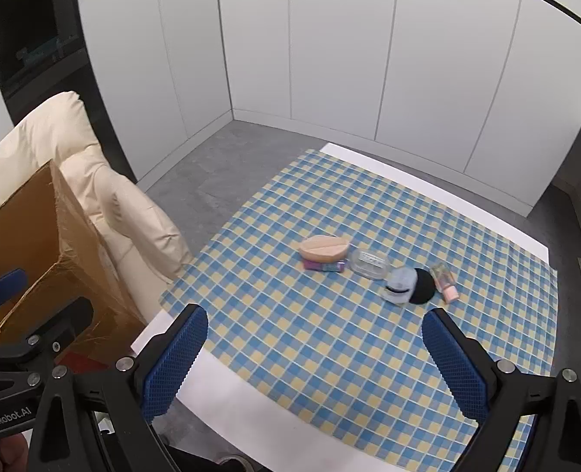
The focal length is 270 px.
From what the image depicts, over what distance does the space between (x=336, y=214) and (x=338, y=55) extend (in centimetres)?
93.4

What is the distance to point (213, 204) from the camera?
3.668 feet

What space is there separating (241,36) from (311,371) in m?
1.47

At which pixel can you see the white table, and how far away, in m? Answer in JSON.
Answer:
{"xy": [269, 431], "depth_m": 0.244}

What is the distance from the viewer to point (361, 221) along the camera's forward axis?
0.42 meters

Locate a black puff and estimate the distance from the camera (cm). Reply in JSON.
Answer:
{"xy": [424, 291], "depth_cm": 32.6}

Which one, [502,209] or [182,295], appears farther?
[502,209]

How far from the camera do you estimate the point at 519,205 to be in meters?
0.96

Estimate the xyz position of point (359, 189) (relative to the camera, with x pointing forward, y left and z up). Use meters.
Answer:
(0.468, -0.124, 0.086)

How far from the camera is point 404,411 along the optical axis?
0.798 ft

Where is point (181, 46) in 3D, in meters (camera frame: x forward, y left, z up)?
(0.960, 0.546, 0.901)

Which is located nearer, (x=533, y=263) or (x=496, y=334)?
(x=496, y=334)

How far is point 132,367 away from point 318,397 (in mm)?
261

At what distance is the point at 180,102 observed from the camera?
45.42 inches

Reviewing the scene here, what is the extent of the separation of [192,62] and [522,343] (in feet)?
5.17

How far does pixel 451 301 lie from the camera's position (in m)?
0.32

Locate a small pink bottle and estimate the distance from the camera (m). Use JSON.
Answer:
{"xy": [444, 282], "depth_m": 0.327}

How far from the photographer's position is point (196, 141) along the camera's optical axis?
1.38m

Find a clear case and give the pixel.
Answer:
[369,263]

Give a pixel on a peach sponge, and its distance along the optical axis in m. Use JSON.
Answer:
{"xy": [324, 247], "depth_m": 0.351}

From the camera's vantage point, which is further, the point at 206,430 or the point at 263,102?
the point at 263,102

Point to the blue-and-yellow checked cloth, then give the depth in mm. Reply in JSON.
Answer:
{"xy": [312, 349], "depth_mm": 304}

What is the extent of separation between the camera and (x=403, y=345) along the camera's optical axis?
11.65 inches
